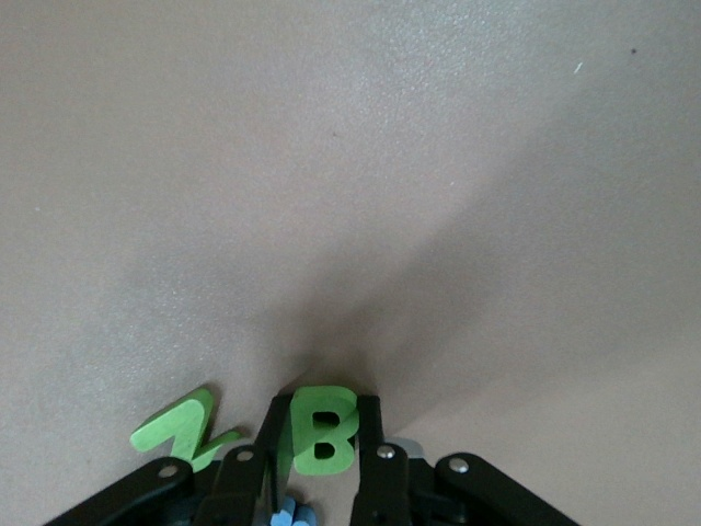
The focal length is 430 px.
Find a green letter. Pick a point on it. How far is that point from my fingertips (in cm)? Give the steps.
Where the fingertips would meet: at (325, 419), depth ≈ 16.4 cm
Green letter: at (322, 411), depth ≈ 15.3 cm
Forward = object depth − fingertip depth = 15.3 − 16.4 = -1.1 cm
Right of the fingertips ≈ 0.0 cm
Down from the fingertips ≈ -0.7 cm
Total distance = √(forward² + right² + down²) = √((-1.1)² + 0.0² + (-0.7)²) = 1.3 cm
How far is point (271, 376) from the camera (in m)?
0.155
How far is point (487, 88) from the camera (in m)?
0.137
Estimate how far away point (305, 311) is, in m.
0.150
